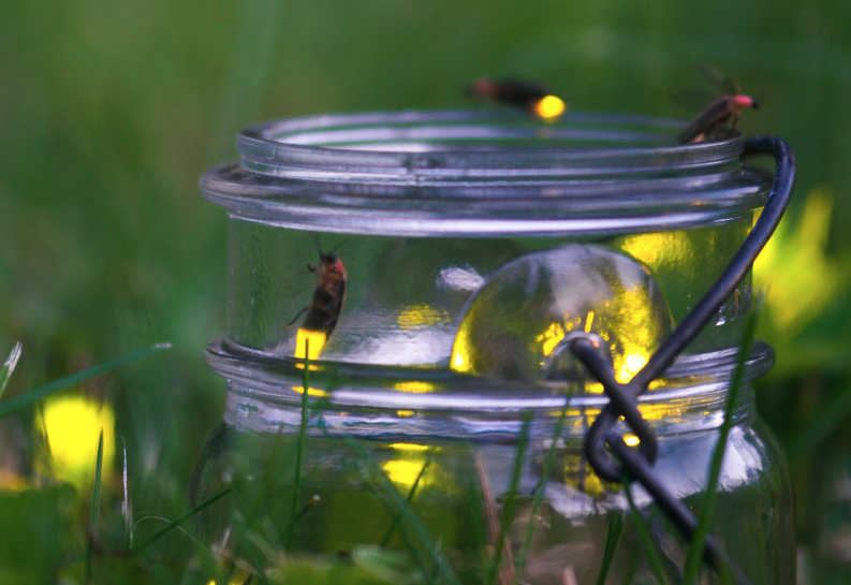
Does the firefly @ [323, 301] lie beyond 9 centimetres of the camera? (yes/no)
yes
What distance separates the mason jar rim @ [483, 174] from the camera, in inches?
7.9 inches
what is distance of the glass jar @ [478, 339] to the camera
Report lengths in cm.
20.4 centimetres
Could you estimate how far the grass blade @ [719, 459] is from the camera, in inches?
7.2 inches
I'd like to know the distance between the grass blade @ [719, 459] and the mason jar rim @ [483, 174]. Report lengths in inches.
2.0 inches
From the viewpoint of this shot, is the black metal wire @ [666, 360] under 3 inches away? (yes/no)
no
